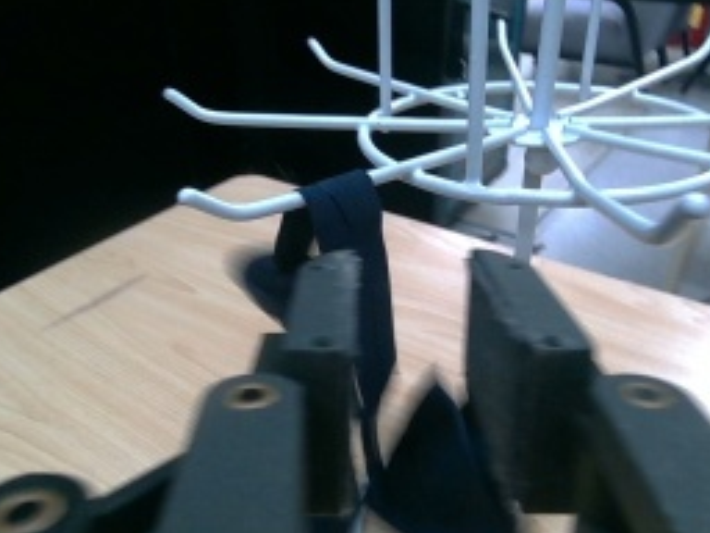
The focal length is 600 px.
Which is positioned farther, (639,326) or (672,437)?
(639,326)

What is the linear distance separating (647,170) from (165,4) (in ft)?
5.906

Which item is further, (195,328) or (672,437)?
(195,328)

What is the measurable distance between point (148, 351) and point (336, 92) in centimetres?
112.7

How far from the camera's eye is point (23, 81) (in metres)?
1.025

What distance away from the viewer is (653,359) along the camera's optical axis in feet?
1.269

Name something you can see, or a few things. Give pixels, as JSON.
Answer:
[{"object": "dark blue fabric strap", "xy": [356, 220]}]

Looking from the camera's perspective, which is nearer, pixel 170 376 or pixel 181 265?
pixel 170 376

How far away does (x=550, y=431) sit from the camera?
79 millimetres

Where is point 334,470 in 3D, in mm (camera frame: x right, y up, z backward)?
(-3, -27, -80)

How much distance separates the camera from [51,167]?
1.110 metres

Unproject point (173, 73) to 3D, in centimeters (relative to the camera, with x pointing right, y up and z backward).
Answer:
(-38.8, 41.2, -129.5)

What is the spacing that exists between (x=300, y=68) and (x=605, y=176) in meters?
1.321

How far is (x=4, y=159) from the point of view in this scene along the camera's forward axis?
103.4 centimetres

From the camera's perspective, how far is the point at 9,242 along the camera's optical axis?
1.086m

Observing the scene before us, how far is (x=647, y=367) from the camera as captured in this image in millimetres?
380

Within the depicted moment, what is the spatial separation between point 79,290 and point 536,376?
0.456 m

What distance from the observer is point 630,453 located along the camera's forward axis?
60 mm
